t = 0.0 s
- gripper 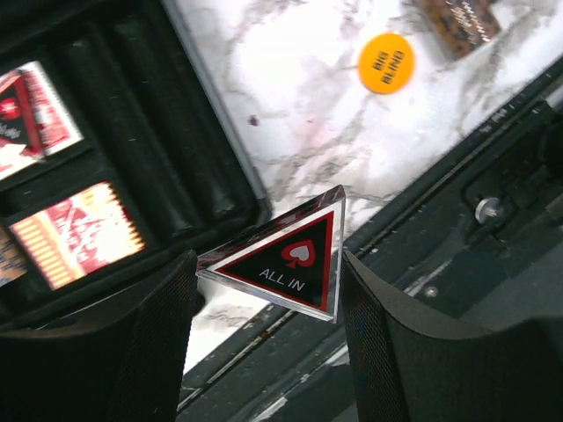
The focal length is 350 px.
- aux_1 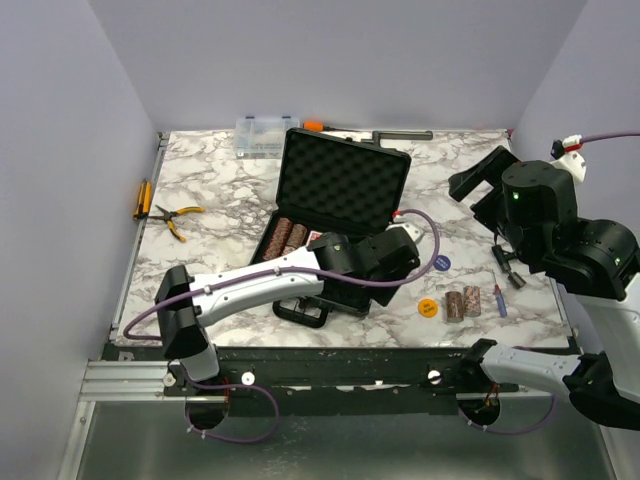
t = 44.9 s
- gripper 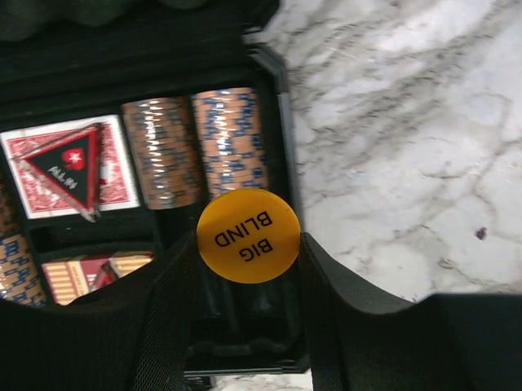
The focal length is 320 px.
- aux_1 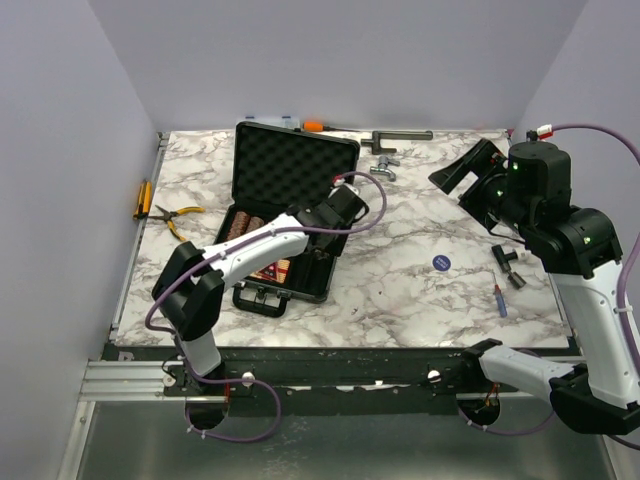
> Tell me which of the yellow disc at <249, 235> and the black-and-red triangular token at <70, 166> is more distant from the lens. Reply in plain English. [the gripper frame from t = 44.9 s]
Of the yellow disc at <249, 235> and the black-and-red triangular token at <70, 166>, the one farther from the camera is the black-and-red triangular token.
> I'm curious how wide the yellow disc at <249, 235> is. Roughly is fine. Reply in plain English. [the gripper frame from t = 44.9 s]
A grasp on the yellow disc at <249, 235> requires a jaw opening of about 5 centimeters.
